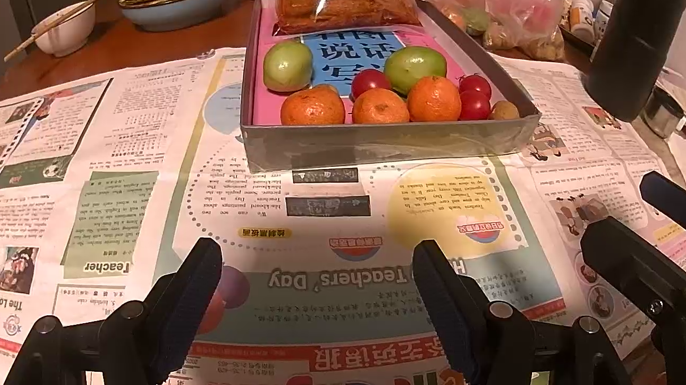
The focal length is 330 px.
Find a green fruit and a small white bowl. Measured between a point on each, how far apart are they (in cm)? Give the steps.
Green fruit: at (287, 65), depth ~ 24.4 cm
Small white bowl: at (69, 36), depth ~ 33.8 cm
Gap in the image plane ~ 34.7 cm
Depth gap = 33.8 - 24.4 = 9.4 cm
Straight-line distance = sqrt(gap in the image plane**2 + depth gap**2) = sqrt(34.7**2 + 9.4**2) = 36.0 cm
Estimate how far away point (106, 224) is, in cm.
17.8
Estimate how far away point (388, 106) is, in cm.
20.7
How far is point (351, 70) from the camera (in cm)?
29.7
